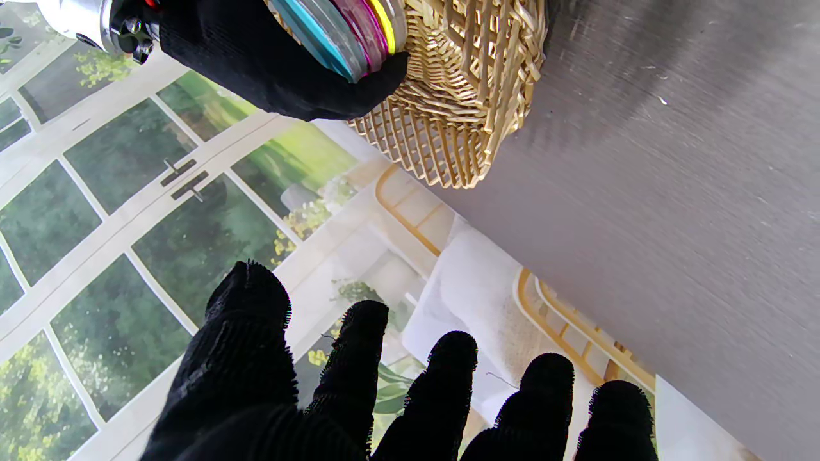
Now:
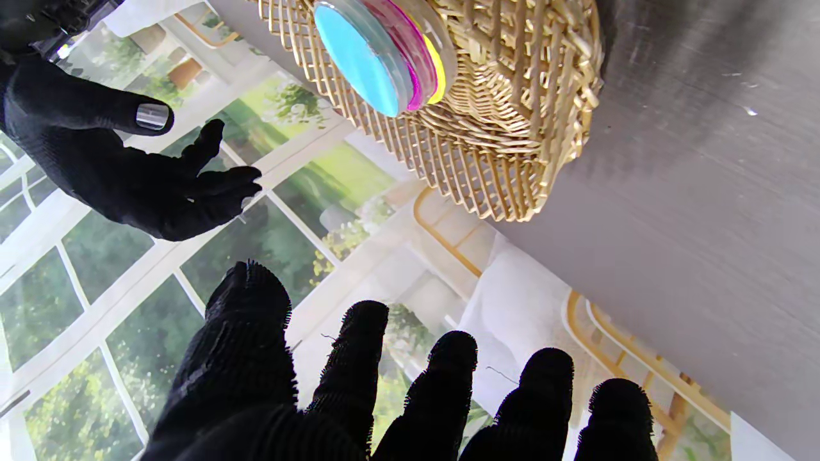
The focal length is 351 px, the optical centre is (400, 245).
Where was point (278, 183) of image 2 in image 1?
[236, 160]
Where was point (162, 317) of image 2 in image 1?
[113, 298]
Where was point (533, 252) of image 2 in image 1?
[489, 232]
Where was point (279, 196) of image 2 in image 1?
[238, 174]
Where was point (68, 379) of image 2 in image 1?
[9, 364]
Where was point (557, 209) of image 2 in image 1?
[509, 190]
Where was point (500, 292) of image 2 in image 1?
[457, 270]
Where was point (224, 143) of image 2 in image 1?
[177, 117]
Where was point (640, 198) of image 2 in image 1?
[579, 179]
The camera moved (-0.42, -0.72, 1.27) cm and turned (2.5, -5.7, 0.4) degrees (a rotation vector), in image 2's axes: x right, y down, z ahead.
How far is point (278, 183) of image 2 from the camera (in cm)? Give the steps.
Match in image 1: (236, 160)
Lens distortion: small
Corrected for the turn = (236, 160) rotated by (-2.5, 5.7, -0.4) degrees = (278, 180)
Shift in y = 180 - 183 = -3 px, too small to triangulate
Estimated depth ≈ 65.4 cm
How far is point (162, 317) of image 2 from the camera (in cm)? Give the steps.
Match in image 1: (113, 298)
Lens distortion: small
Corrected for the turn = (113, 298) rotated by (-2.5, 5.7, -0.4) degrees = (166, 311)
Shift in y = 311 - 317 = -6 px, too small to triangulate
Estimated depth ≈ 60.4 cm
